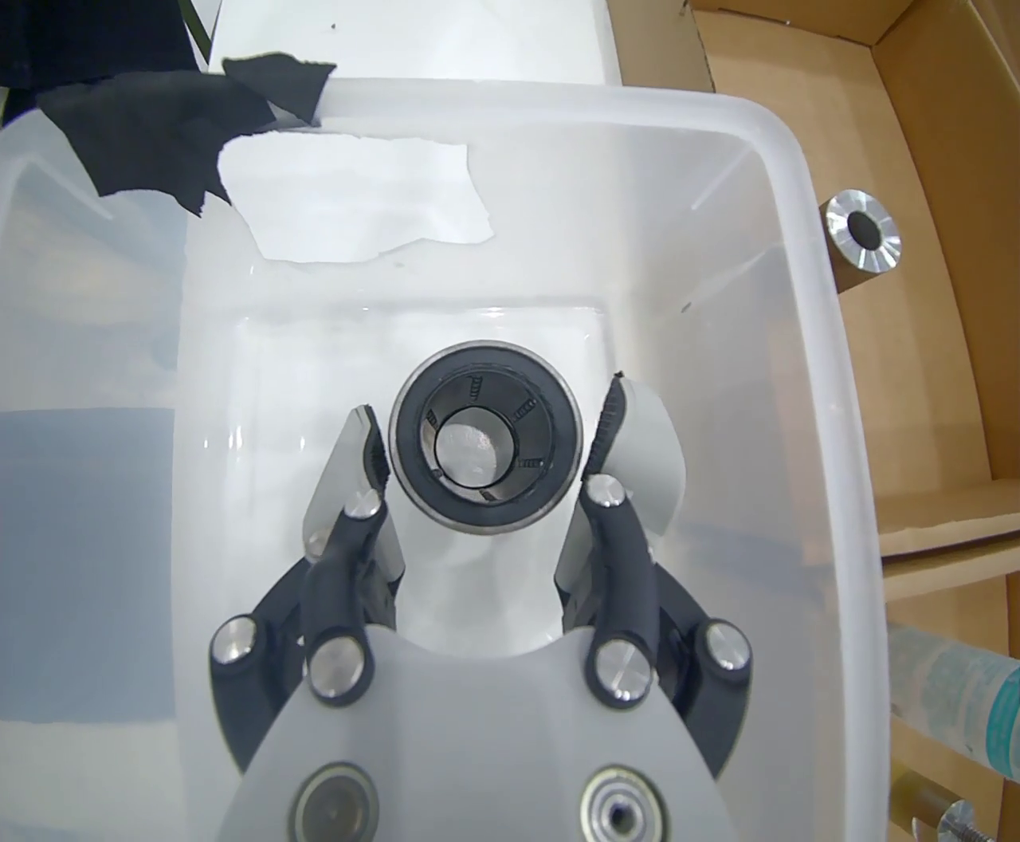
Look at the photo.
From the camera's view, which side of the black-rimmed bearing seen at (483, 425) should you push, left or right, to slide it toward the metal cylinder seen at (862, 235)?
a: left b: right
a

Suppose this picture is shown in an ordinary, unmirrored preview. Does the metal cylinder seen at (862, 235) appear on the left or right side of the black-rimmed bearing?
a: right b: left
a

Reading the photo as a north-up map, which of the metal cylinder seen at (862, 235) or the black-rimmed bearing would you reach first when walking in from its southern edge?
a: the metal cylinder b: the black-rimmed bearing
b

